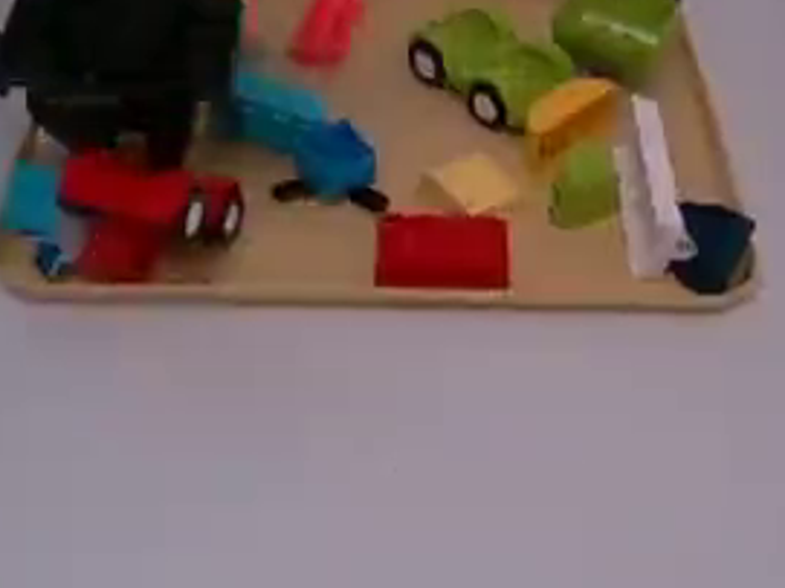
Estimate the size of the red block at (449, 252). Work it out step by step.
True size ≈ 6.3 cm
Endpoints: (378, 252), (508, 252)
Apparent size = 508 − 378 = 130 px
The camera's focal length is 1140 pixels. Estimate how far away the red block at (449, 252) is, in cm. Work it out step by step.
Depth = focal length × true size / apparent size = 1140 × 6.3 / 130 = 55.2 cm
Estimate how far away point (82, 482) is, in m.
0.466
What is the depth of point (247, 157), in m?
0.609
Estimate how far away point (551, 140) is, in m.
0.618
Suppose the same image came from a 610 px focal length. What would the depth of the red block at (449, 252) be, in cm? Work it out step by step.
Depth = focal length × true size / apparent size = 610 × 6.3 / 130 = 29.6 cm
